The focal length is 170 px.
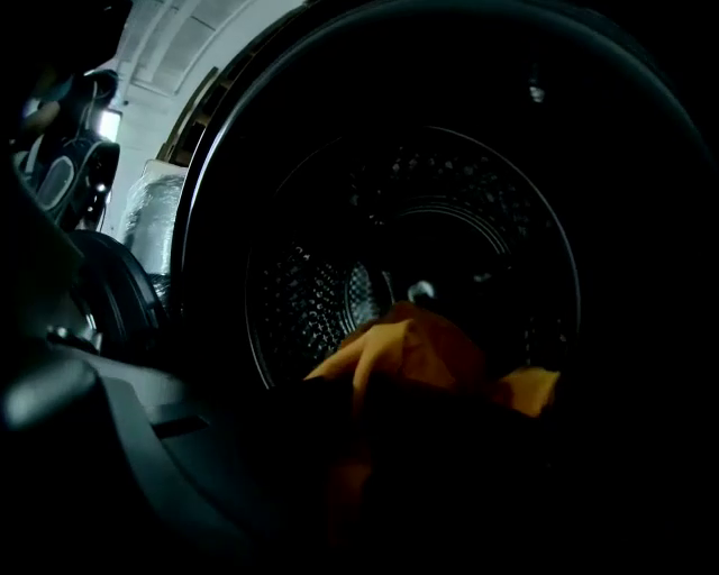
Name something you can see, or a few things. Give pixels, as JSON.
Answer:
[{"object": "garment", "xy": [416, 349]}]

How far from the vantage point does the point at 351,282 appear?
55.8cm
